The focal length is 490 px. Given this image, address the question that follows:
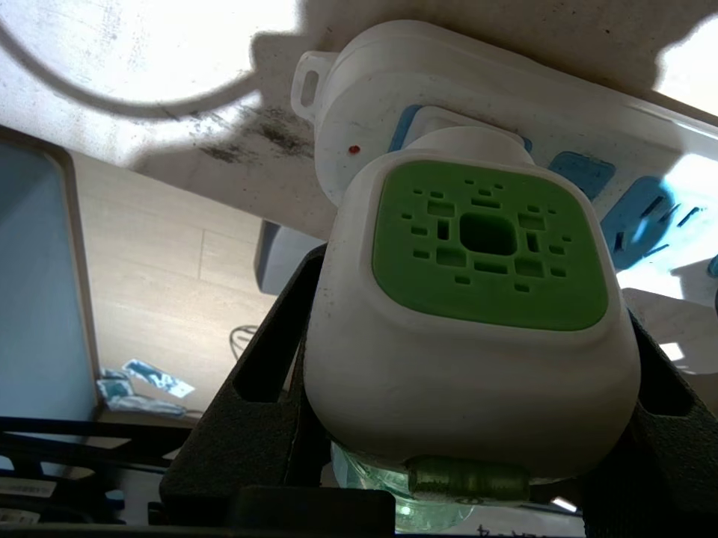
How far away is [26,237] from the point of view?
48.22 inches

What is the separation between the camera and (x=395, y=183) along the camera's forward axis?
8.6 cm

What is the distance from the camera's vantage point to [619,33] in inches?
5.26

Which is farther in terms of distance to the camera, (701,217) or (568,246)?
(701,217)

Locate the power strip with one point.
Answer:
[710, 156]

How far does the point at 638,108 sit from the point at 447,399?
119 millimetres

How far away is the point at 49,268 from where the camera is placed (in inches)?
54.23

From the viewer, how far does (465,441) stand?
71 millimetres

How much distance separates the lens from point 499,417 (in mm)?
69

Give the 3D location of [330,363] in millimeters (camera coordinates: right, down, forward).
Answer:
(-4, 15, 75)

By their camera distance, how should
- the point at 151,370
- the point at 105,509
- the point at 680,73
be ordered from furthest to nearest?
the point at 151,370, the point at 105,509, the point at 680,73

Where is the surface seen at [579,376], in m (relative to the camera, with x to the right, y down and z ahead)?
(0.033, 0.016, 0.069)

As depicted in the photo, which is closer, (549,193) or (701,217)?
(549,193)

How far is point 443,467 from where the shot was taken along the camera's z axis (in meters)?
0.072

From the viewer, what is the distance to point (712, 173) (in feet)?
0.447

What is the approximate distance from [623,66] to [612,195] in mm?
39

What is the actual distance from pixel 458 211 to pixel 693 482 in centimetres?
5.5
